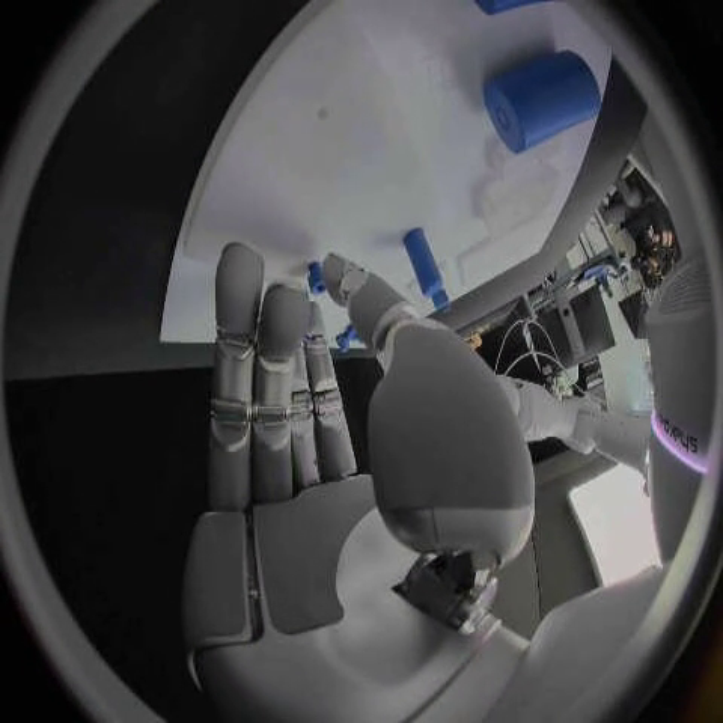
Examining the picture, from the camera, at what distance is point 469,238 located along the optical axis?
0.169 meters

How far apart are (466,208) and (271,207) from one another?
0.464ft

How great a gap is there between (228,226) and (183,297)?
0.207ft

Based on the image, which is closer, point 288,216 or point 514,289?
point 288,216

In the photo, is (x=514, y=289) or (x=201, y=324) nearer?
(x=201, y=324)

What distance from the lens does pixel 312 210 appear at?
0.101 metres

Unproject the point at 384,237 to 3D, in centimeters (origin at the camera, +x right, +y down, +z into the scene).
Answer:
(2.2, -7.4, 14.1)

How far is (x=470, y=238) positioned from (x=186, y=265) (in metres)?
0.235

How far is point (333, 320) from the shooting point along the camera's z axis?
9.50 inches

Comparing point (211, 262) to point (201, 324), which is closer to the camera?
point (211, 262)

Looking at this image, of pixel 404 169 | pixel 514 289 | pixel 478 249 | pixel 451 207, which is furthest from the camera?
pixel 514 289

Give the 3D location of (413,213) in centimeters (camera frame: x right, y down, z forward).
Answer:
(4.1, -8.3, 12.5)

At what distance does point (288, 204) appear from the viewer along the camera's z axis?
0.299 feet

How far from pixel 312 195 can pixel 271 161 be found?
0.090ft

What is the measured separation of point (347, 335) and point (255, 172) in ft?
0.687

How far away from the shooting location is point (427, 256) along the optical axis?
0.436ft

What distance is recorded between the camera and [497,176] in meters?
0.102

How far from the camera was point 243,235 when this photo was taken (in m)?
0.095

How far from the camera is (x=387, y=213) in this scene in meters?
0.120

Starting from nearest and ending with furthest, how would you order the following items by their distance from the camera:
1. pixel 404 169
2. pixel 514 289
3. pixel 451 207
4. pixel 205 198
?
pixel 205 198 < pixel 404 169 < pixel 451 207 < pixel 514 289

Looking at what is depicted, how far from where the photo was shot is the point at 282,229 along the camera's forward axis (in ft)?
0.341

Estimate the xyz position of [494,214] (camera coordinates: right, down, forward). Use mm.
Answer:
(126, -106, 141)
